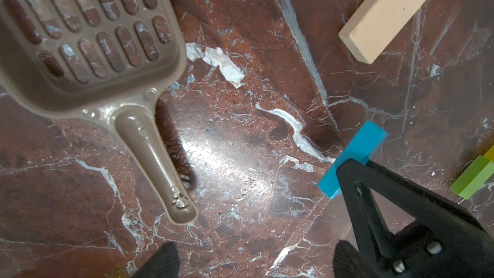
Where is the brown slotted scoop @ (58, 21) relative to my fingertips, in my own frame, in metres?
0.104 m to the left, 0.084 m up, 0.064 m forward

